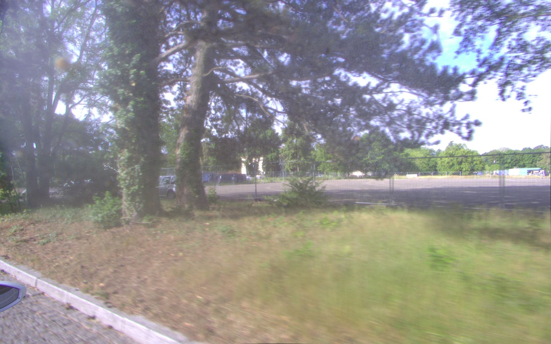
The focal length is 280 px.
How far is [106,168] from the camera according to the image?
1338cm

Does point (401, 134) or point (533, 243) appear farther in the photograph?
point (401, 134)

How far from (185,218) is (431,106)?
712cm

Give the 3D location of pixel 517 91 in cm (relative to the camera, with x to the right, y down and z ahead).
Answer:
(544, -186, 634)

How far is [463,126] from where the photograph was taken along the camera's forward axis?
25.8ft

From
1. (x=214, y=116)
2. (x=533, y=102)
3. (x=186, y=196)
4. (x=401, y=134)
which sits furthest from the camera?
(x=214, y=116)

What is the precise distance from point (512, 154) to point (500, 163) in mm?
435

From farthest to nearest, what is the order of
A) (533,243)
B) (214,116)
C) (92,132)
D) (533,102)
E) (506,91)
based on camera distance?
(214,116) → (92,132) → (533,102) → (506,91) → (533,243)

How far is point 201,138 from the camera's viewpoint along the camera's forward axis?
9317 mm

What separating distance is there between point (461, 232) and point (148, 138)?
23.0ft

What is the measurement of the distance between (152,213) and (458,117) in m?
8.43

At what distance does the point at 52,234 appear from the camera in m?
6.14

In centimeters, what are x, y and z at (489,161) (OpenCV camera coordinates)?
(732, -51, 966)

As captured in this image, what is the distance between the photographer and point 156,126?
700 cm

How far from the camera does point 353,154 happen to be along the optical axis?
10504 mm

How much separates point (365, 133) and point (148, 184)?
6.94m

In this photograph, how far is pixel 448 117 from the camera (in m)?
7.84

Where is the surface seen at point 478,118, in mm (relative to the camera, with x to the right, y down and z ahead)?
(5574, -1550, 7732)

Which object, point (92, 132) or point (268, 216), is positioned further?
point (92, 132)

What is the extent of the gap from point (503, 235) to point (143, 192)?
746cm

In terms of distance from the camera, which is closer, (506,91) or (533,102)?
(506,91)

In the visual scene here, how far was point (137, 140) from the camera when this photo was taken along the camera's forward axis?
6.33 m

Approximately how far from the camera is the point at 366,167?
10538mm
